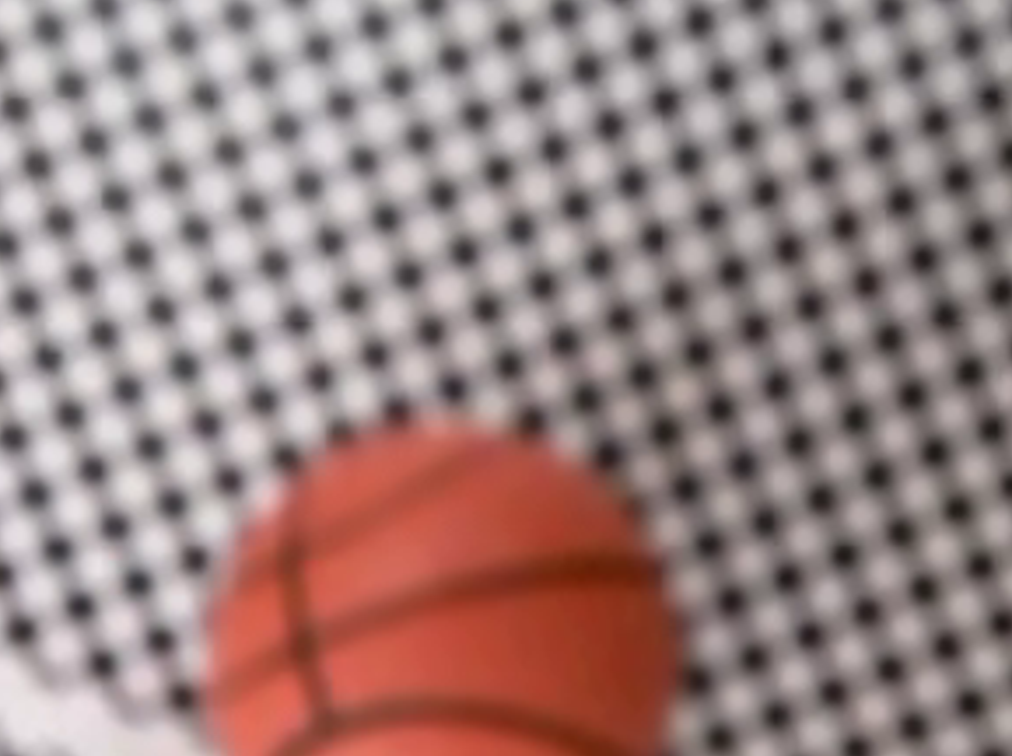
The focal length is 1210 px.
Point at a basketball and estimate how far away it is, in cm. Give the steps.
Pixel: (442, 663)
Opposite edges: (211, 663), (677, 663)
Size in pixels = 677 - 211 = 466 px
Physical size: about 5.2 cm
Depth = focal length * physical size / size in pixels = 1210 * 5.2 / 466 = 13.5 cm
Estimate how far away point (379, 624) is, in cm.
12.5
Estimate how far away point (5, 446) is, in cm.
18.7
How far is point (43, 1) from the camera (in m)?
0.178
